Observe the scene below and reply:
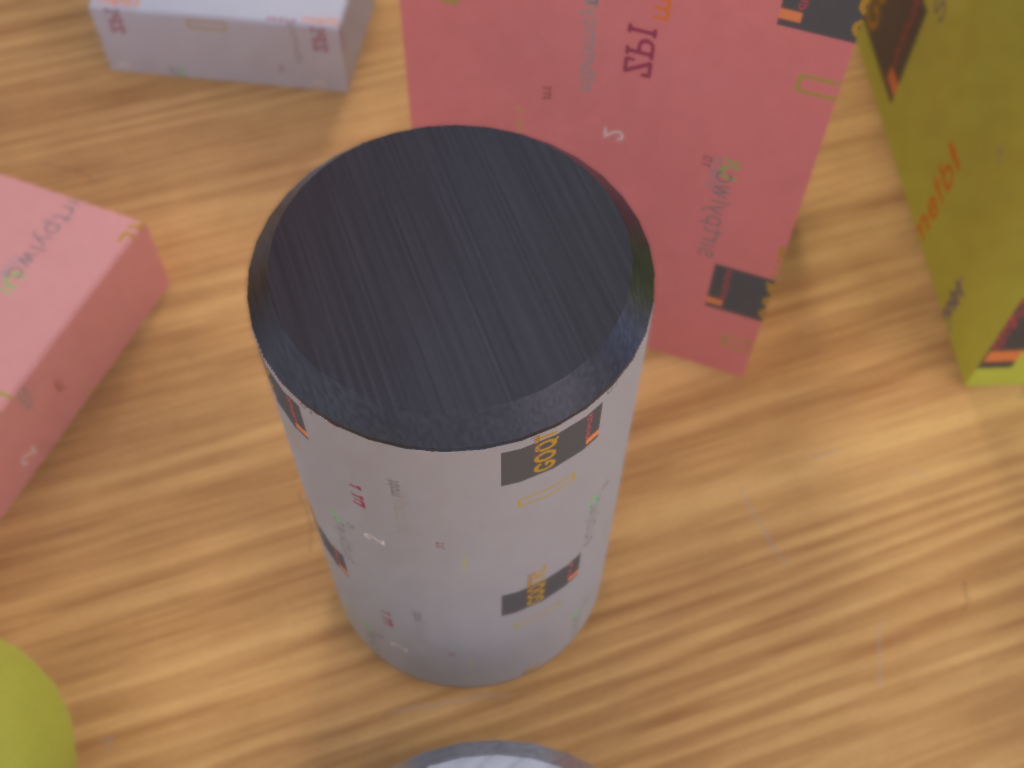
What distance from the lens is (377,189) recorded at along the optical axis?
0.607 feet

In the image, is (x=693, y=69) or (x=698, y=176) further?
(x=698, y=176)

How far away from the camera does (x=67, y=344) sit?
11.33 inches

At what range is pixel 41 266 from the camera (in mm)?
294

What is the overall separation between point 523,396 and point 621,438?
38mm

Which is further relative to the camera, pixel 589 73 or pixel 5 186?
pixel 5 186

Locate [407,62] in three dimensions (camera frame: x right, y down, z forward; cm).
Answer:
(-2.4, -7.4, 25.8)

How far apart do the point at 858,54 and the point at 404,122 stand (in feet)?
0.516

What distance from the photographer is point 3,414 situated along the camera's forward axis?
0.272m

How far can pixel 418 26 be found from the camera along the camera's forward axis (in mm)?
248

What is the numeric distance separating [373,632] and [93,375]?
11.5cm

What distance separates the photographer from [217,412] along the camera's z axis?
0.304m

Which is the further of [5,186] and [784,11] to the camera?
[5,186]

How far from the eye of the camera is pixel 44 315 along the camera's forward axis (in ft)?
0.938

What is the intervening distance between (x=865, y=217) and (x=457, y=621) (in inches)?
7.72

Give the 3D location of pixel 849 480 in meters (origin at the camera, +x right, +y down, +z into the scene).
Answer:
(0.089, 0.025, 0.294)

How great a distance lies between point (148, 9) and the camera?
0.352 metres
